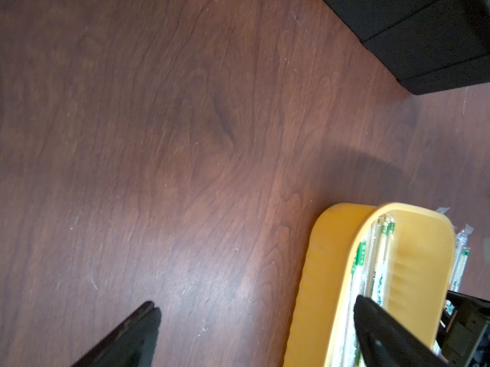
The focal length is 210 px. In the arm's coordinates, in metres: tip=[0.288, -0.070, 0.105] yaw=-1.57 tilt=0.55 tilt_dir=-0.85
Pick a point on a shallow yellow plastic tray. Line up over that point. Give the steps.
Shallow yellow plastic tray: pixel (420, 268)
Where the gripper would land: (214, 236)
Offset right in the image ≈ 0.249 m
Offset up in the image ≈ -0.064 m
Image right, in the arm's axes = (cos(yaw), sin(yaw)) = (cos(-1.57), sin(-1.57)) = (0.001, -1.000)
Image up, in the arm's axes = (-sin(yaw), cos(yaw)) = (1.000, 0.001)
Move = offset right × image right + offset up × image up = 0.249 × (0.001, -1.000) + (-0.064) × (1.000, 0.001) = (-0.064, -0.249) m
Target = tip + move = (0.288, -0.070) + (-0.064, -0.249) = (0.224, -0.319) m
Length of the move = √((-0.064)² + (-0.249)²) = 0.257 m
Lined up already (within 0.02 m)? 0.257 ≥ 0.02, so no
